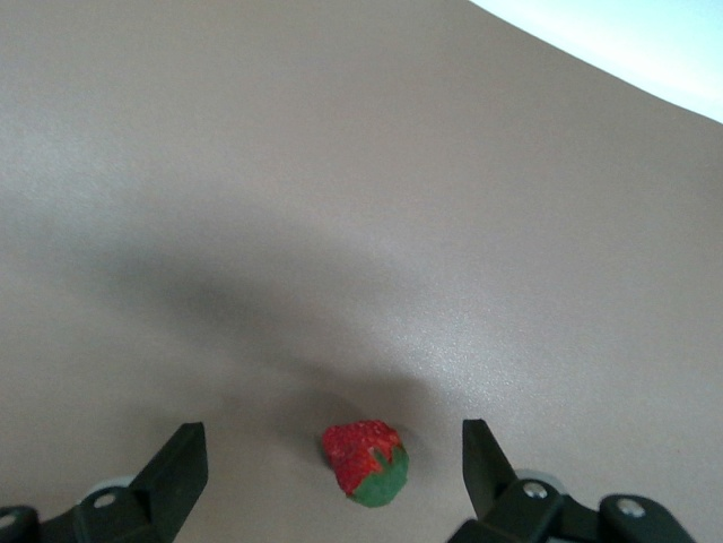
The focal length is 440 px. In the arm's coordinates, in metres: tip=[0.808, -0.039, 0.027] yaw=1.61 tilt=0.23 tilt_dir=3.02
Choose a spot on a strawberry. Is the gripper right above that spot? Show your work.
Strawberry: at (365, 449)
Going straight down, the gripper lands at: (337, 415)
Error right in the picture ~ 0.012 m
Error up in the picture ~ -0.008 m
Picture right, in the arm's axes = (cos(yaw), sin(yaw)) = (cos(1.61), sin(1.61)) = (-0.039, 0.999)
Picture up, in the arm's axes = (-sin(yaw), cos(yaw)) = (-0.999, -0.039)
Move = error right * picture right + error up * picture up = 0.012 * (-0.039, 0.999) + (-0.008) * (-0.999, -0.039) = (0.008, 0.012) m
New position = tip + move = (0.808, -0.039) + (0.008, 0.012) = (0.816, -0.027) m
Length of the move = sqrt(0.008**2 + 0.012**2) = 0.014 m
Lined up (within 0.02 m)? 0.014 < 0.02, so yes
